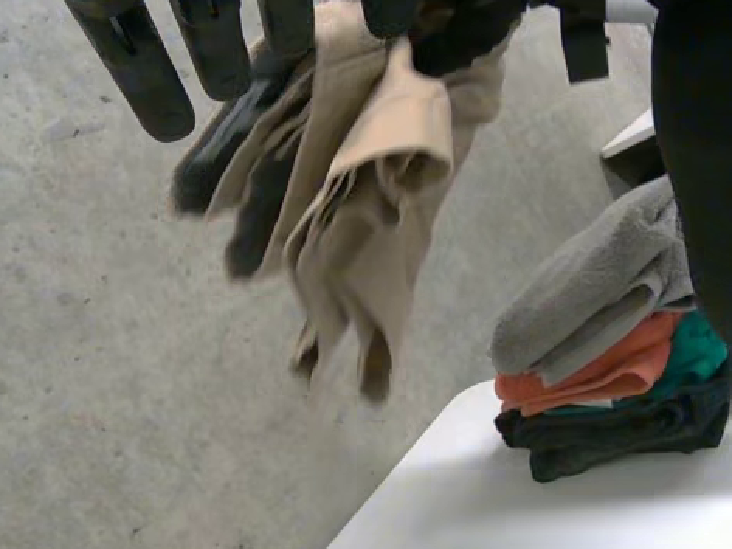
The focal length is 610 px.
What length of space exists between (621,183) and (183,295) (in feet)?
4.578

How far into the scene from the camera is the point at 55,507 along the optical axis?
22.56 inches

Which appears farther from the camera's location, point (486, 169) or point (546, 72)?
point (546, 72)

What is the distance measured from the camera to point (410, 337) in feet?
3.113

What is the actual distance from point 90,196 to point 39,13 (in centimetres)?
22.6

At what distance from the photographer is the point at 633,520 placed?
1.521ft

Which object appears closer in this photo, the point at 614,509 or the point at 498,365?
the point at 614,509

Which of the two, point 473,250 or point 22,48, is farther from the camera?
point 473,250

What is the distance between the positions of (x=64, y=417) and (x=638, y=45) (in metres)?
2.345

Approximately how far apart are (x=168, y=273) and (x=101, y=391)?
0.503 ft

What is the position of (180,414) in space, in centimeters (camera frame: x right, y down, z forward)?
(-20.1, 15.3, 67.5)

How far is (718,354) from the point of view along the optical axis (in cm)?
51.4

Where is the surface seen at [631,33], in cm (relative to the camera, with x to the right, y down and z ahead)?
(101.0, -91.8, 223.9)

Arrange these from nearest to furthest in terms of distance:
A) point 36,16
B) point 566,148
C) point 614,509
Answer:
point 614,509
point 36,16
point 566,148

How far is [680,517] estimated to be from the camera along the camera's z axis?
1.437 ft

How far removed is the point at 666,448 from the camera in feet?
1.672

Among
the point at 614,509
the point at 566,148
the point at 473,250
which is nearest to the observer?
the point at 614,509

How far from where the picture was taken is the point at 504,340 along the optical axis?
57.9cm

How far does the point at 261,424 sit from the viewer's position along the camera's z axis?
73.6 centimetres

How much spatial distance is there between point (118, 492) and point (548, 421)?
0.428 m

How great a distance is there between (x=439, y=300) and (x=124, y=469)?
56.1cm

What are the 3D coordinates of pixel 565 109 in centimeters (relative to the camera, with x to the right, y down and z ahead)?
(53.7, -44.6, 160.6)

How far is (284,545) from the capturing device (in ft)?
2.311
